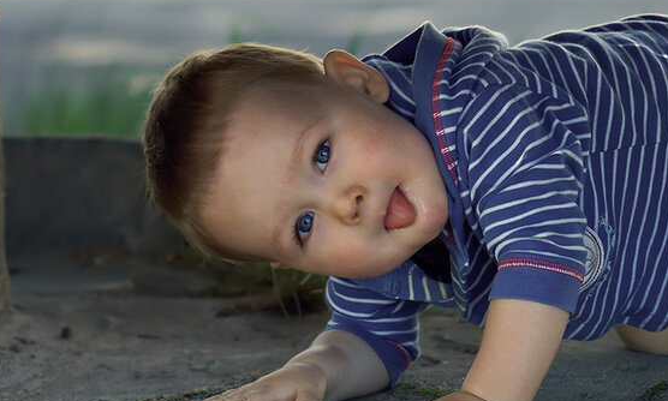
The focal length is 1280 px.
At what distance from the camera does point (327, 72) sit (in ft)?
6.89

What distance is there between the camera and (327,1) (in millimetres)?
5749

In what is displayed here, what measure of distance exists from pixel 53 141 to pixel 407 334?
1.65 metres

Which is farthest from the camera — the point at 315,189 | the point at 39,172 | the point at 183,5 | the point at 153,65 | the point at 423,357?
the point at 183,5

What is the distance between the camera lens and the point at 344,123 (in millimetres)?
1947

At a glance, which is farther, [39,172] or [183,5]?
[183,5]

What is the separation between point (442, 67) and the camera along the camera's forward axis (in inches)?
82.9

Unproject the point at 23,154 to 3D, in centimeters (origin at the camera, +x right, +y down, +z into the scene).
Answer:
(-89, -13, 362)

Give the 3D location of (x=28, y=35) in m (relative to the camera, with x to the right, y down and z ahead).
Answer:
(-1.25, -0.68, 5.18)

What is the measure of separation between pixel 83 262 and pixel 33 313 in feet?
2.16

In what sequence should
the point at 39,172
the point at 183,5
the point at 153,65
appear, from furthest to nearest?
the point at 183,5 > the point at 153,65 > the point at 39,172

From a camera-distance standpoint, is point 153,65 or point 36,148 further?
point 153,65

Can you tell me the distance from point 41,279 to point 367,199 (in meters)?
1.70

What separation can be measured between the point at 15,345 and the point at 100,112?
4.54 ft

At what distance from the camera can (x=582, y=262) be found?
6.21ft

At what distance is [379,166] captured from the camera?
1.94 m

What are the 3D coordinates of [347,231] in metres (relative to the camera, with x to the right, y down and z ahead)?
(0.02, 0.05, 1.93)

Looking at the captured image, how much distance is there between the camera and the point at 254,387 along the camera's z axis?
6.95 ft

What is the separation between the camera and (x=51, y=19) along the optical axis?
18.1 ft

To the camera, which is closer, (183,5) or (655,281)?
(655,281)

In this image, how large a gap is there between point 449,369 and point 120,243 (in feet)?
4.54

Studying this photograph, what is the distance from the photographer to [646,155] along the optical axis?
2152mm

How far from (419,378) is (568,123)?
632mm
